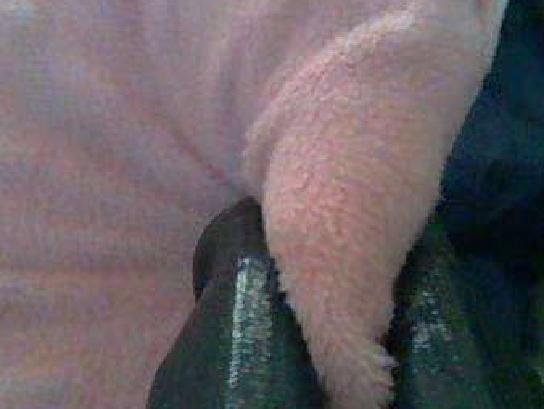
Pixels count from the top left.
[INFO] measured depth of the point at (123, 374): 9.1 cm.
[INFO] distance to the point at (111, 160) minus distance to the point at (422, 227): 4.0 cm.
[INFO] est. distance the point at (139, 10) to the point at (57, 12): 1.8 cm.
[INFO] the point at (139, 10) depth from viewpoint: 10.9 cm.
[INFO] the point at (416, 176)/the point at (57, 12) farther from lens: The point at (57, 12).
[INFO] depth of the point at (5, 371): 9.1 cm.
